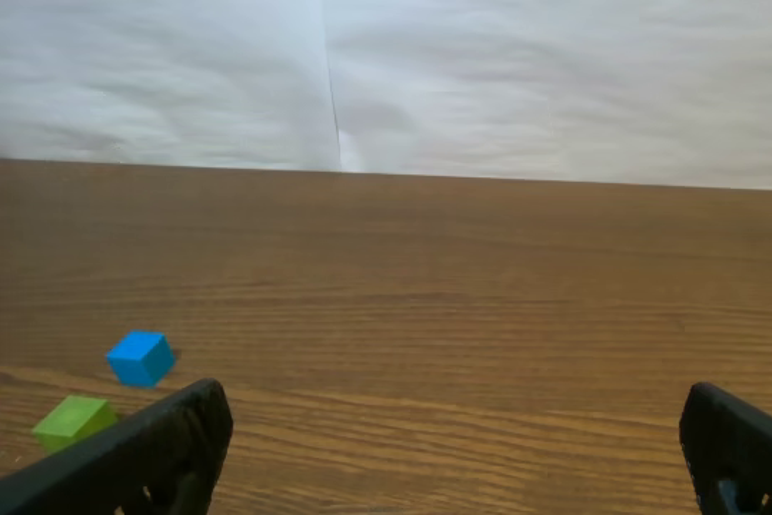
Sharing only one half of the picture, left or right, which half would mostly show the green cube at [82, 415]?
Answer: left
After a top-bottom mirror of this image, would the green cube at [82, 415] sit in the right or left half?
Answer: left
